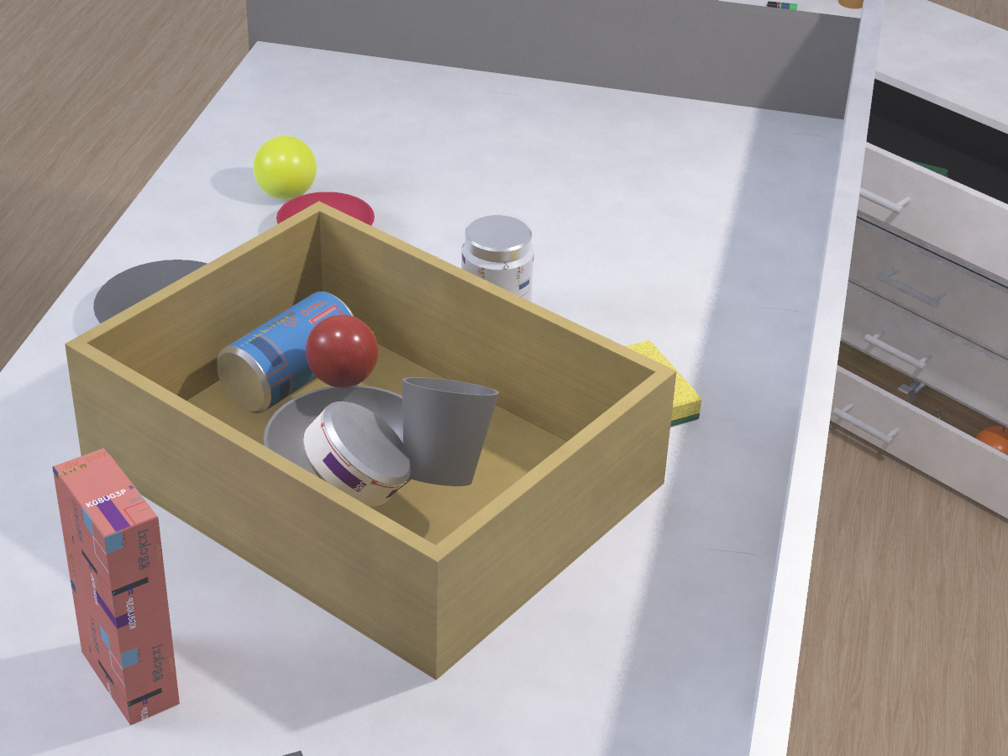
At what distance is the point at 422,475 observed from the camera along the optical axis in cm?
139.4

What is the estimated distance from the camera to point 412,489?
1.486m

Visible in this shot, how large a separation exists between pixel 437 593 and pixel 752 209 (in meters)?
0.762

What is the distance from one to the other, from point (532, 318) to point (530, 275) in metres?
0.153

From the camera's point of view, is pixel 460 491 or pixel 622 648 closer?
pixel 622 648

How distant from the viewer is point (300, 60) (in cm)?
211.7

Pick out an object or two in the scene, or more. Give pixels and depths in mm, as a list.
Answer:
- box (118,584): 1190 mm
- cup (445,428): 1381 mm

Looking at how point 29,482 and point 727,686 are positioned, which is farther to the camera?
point 29,482

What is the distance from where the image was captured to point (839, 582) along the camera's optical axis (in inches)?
96.55

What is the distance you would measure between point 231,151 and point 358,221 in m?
0.388

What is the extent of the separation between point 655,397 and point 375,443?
0.231 m

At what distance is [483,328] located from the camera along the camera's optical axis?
1545 millimetres

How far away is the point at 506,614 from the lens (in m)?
1.367

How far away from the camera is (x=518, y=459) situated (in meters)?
1.521

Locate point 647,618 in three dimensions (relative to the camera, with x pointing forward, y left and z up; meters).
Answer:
(1.375, -0.112, -0.188)

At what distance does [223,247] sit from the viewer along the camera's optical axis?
1782 mm

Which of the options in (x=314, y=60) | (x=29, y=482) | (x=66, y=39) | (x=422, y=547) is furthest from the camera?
(x=66, y=39)

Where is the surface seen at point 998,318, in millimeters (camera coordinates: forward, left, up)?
(2480, -696, 83)
